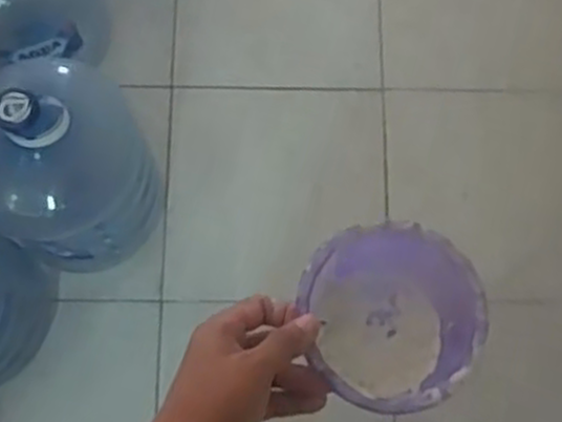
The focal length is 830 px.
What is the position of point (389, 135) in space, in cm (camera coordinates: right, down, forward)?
(20.2, -14.1, 153.1)

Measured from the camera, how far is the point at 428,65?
1588 millimetres

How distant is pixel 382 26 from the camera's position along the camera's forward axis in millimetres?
1604

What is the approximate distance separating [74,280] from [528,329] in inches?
31.21

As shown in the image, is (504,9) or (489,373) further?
(504,9)

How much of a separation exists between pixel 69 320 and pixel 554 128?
0.94m

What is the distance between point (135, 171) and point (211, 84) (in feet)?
1.33

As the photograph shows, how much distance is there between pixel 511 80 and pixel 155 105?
680mm

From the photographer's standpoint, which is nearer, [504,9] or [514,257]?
[514,257]

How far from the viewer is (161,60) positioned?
1.56 metres

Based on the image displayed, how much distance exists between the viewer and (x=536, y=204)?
1501 mm

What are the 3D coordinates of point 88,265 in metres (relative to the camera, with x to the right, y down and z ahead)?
(-0.333, 0.092, 1.450)

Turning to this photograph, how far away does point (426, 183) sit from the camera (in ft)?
4.96

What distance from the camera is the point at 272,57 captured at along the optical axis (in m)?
1.59

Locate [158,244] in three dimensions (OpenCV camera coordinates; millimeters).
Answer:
(-216, 57, 1477)

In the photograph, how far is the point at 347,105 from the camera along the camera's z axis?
60.79 inches

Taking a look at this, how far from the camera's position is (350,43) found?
1591mm

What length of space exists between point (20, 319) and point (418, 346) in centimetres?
80.8

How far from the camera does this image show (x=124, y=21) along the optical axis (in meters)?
1.56

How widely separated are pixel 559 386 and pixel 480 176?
38.4 centimetres
